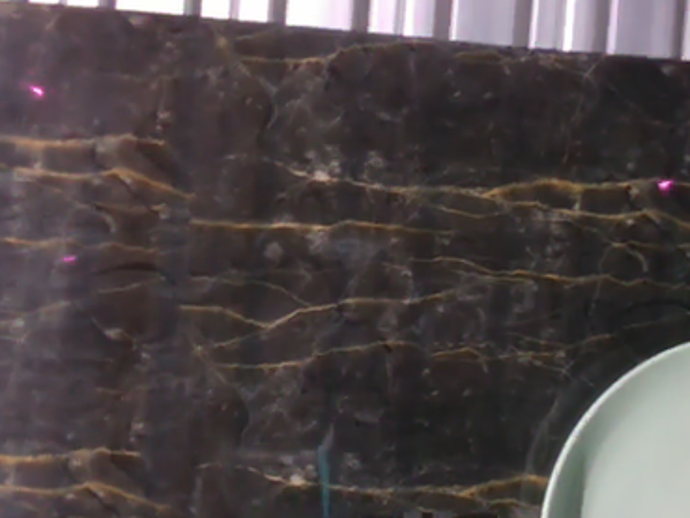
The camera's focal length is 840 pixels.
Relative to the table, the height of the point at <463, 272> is 0.0cm.
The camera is 40.5cm above the table.
